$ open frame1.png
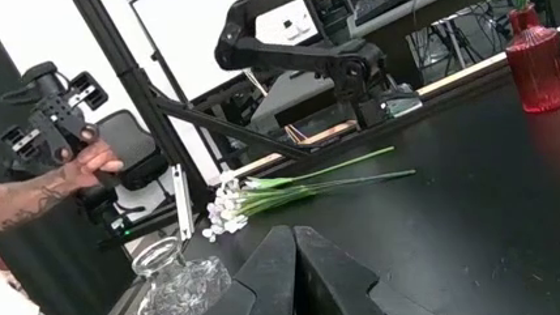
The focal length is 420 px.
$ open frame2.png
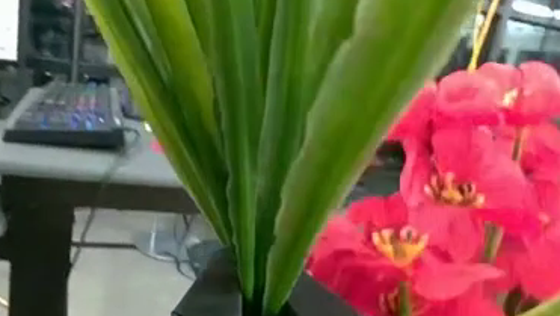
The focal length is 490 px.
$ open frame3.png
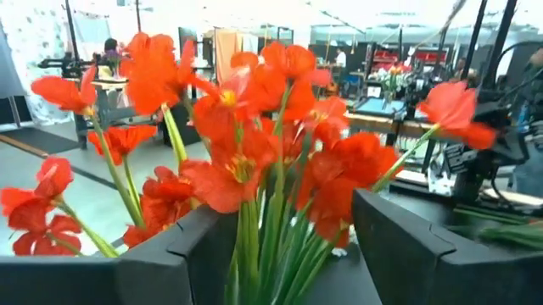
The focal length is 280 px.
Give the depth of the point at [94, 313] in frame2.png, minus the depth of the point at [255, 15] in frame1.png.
114.7 cm
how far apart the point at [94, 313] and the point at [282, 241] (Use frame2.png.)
208.8 cm
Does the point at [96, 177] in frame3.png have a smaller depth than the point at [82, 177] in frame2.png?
no
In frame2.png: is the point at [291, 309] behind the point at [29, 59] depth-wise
no
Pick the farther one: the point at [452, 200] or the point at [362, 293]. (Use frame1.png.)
the point at [452, 200]
